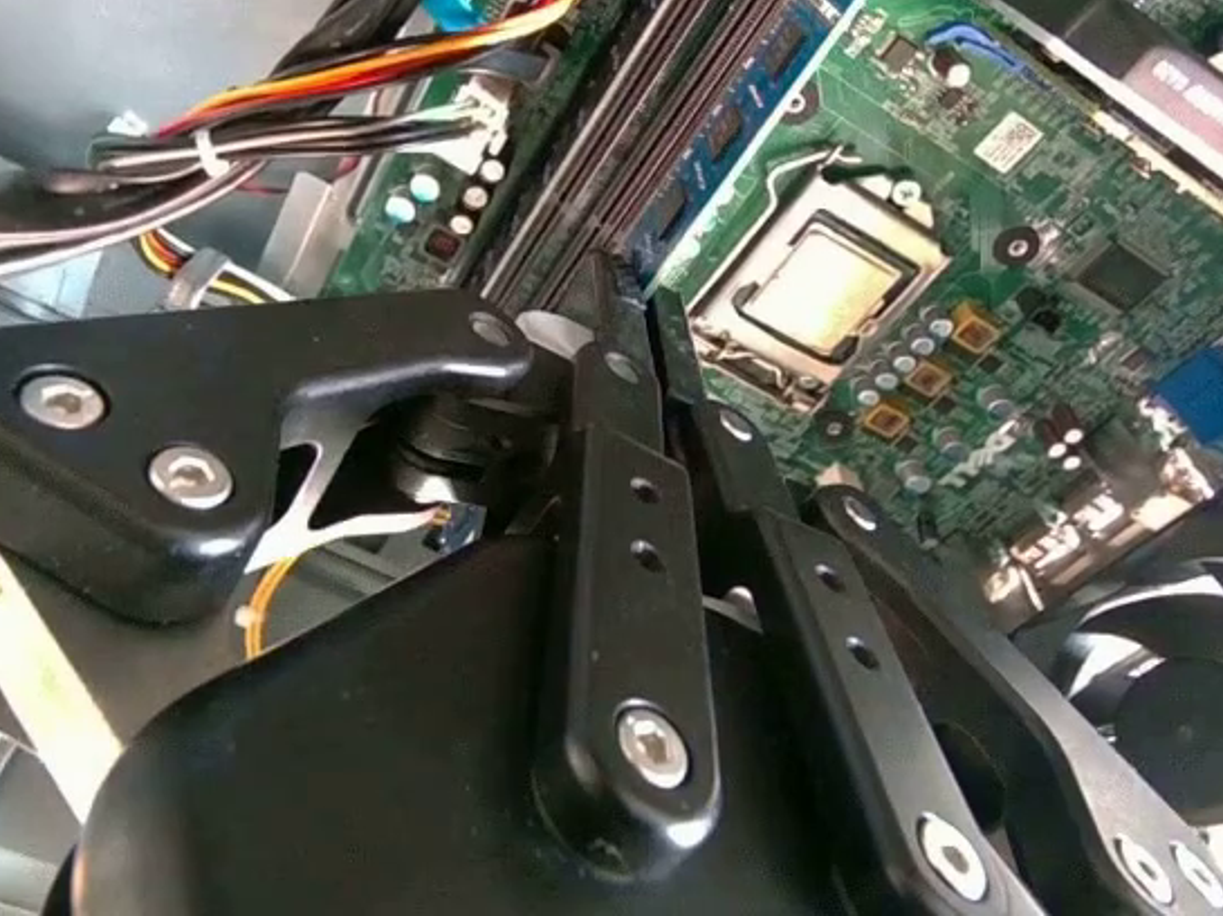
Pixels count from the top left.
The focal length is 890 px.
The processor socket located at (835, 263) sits 23.9 centimeters from the camera.
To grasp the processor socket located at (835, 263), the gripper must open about 6.5 centimeters.
